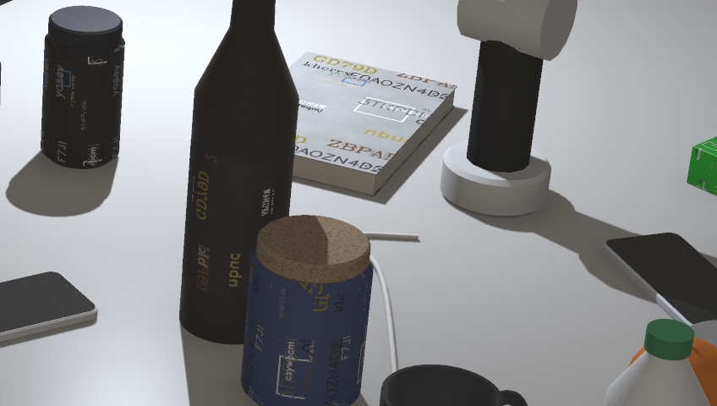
Query: Let me know the depth of the phone at (669,274).
a. 7.3 metres
b. 3.7 metres
c. 1.9 metres
Result: c.
Query: Next, the distance between the phone at (669,274) and the jar at (307,313).
a. 0.2 metres
b. 0.3 metres
c. 0.4 metres
d. 0.6 metres
Result: c.
Query: Between the book at (361,121) and the jar at (307,313), which is nearer the lens?
a. the jar
b. the book
Result: a.
Query: Between the point at (82,314) and the point at (145,47), which is further from where the shot was taken?
a. the point at (82,314)
b. the point at (145,47)
Result: b.
Query: Is it more than 1 metre from the camera to the point at (528,117)?
a. No
b. Yes
Result: b.
Query: Camera-to-point at (218,248) range?
a. 0.5 metres
b. 0.9 metres
c. 3.1 metres
d. 1.7 metres
Result: d.
Query: Is distance camera to the point at (551,74) smaller than 5.4 metres?
a. No
b. Yes
Result: b.
Query: Find the distance between the point at (654,288) and the camera.
a. 3.2 metres
b. 1.9 metres
Result: b.
